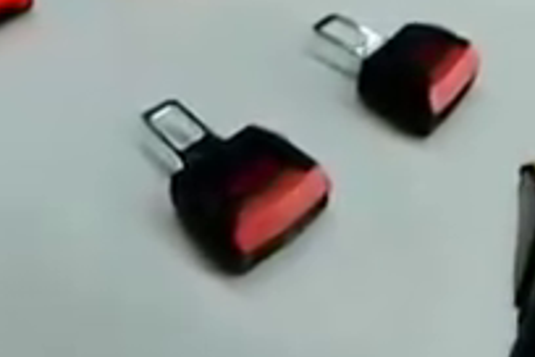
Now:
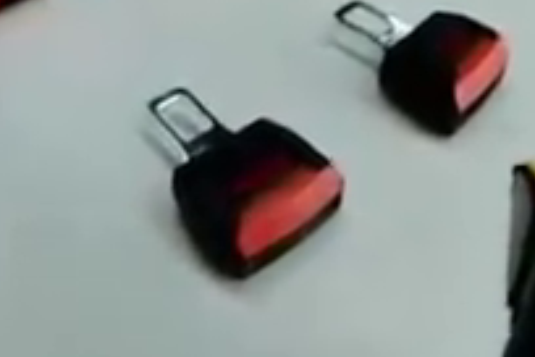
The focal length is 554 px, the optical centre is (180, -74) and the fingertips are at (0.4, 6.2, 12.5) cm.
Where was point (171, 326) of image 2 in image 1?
[174, 322]
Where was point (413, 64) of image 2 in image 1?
[388, 72]
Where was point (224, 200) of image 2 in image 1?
[219, 203]
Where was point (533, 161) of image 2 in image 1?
out of view
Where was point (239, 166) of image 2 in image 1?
[232, 171]
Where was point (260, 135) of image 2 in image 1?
[250, 140]
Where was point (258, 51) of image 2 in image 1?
[241, 63]
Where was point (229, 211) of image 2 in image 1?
[224, 212]
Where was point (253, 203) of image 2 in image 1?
[246, 204]
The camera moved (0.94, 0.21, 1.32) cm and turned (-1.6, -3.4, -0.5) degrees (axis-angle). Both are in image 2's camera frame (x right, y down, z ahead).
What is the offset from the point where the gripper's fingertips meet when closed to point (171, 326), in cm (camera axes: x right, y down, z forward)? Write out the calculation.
Match in image 1: (174, 322)
Lens distortion: large, but it mostly cancels out here
With the camera's turn undone = (174, 322) rotated by (1.6, 3.4, 0.5) degrees = (203, 300)
Parallax in x = 203 - 171 = 32 px
Pixels from centre = 203 - 180 = 23 px
Depth = (focal length * move right - pixels from centre * move ahead) / parallax = (554 * 0.94 - 23 * 1.32) / 32 = (520.76 - 30.36) / 32 = 490.4 / 32 = 15.3 cm
Right of the camera: about -0.3 cm
Down from the camera: about 13.7 cm
From the fingertips = (right, down, depth) - fingertips = (-0.3, 13.7, 15.3) - (0.4, 6.2, 12.5) = (-0.7, 7.5, 2.8) cm
Would closing now pinch that exact spot? no
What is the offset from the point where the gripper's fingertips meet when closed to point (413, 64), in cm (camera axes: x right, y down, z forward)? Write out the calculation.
Match in image 1: (388, 72)
Lens distortion: too large to triangulate
Depth by eye: about 21.4 cm
Right of the camera: about 9.8 cm
Down from the camera: about 5.8 cm
From the fingertips = (right, down, depth) - fingertips = (9.8, 5.8, 21.4) - (0.4, 6.2, 12.5) = (9.4, -0.4, 8.9) cm
Would closing now pinch that exact spot? no
